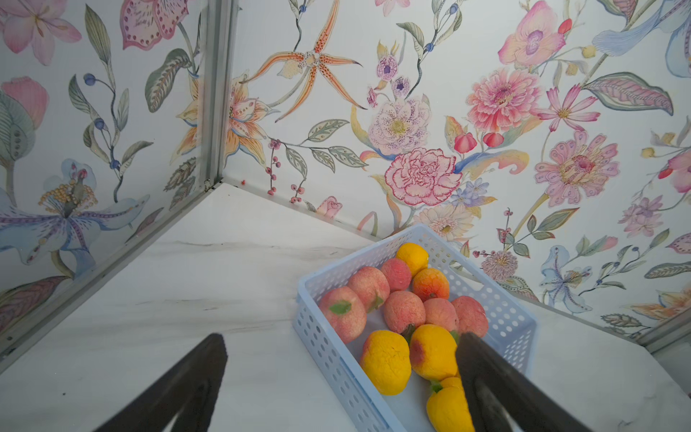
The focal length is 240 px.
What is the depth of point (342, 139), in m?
0.501
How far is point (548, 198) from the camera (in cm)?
52.8
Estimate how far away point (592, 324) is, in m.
0.662
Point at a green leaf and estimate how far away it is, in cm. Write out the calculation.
Location: (162, 78)
Opposite edges: (146, 102), (183, 50)
Apparent size = sqrt((183 - 146)**2 + (102 - 50)**2) = 64 px
Actual size ~ 9.7 cm
Distance from the camera = focal length * actual size / apparent size = 240 * 9.7 / 64 = 36.4 cm
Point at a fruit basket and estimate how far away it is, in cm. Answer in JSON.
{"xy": [378, 413], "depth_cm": 21.8}
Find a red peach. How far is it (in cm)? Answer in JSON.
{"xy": [342, 306], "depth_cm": 30.8}
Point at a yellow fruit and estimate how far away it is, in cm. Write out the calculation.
Location: (385, 360)
Opposite edges: (361, 357), (411, 368)
Apparent size = sqrt((411 - 361)**2 + (368 - 357)**2) = 51 px
Actual size ~ 5.8 cm
Distance from the camera = focal length * actual size / apparent size = 240 * 5.8 / 51 = 27.3 cm
